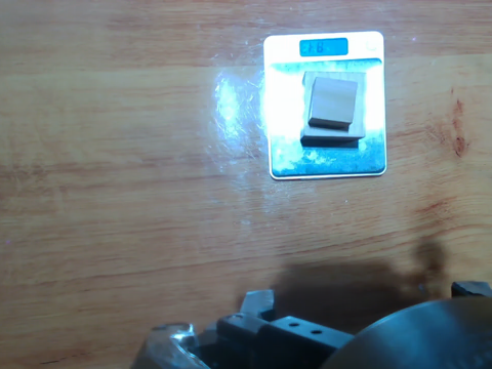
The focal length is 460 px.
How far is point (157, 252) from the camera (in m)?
0.43
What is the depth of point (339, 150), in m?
0.41
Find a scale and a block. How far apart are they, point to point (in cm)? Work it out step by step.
Scale: pixel (349, 51), depth ≈ 41.1 cm
Block: pixel (332, 91), depth ≈ 33.1 cm
Difference across the image ≈ 5.7 cm
Depth difference = 41.1 - 33.1 = 8.0 cm
Distance = √(difference across the image² + depth difference²) = √(5.7² + 8.0²) = 9.8 cm
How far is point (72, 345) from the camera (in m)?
0.43
